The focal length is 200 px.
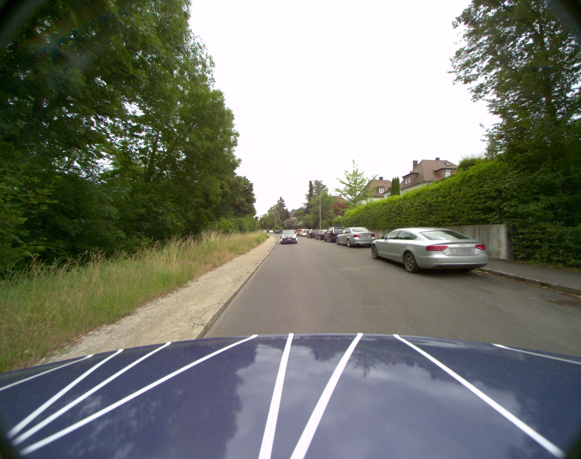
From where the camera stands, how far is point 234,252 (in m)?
10.9

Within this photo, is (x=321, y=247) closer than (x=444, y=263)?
No

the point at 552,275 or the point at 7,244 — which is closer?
the point at 7,244

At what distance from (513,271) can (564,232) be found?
8.49ft

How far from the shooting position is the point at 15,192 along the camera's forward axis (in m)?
4.04

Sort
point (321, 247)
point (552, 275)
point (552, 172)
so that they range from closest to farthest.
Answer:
point (552, 275) < point (552, 172) < point (321, 247)

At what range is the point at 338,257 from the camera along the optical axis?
35.6 feet

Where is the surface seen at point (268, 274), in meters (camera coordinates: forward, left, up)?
(7.20, 0.81, -1.52)

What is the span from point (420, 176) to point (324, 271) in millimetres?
35702

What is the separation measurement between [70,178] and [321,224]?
3709cm

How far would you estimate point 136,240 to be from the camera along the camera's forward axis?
10796 mm

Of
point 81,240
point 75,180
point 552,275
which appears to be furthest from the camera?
point 81,240

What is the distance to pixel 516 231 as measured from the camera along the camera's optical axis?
6878 millimetres

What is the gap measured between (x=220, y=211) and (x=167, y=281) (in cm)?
2101

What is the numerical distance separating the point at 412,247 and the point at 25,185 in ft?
33.2

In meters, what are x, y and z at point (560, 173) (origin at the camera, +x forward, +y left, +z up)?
(6.17, -8.12, 1.76)

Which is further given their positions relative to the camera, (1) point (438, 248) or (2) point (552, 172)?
(2) point (552, 172)

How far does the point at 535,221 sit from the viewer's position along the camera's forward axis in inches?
264

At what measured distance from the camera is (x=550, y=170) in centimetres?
611

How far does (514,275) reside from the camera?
19.2ft

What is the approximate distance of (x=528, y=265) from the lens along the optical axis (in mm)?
6589

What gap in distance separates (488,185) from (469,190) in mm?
883

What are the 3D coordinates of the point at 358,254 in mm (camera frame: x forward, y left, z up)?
(11503, -3768, -1304)
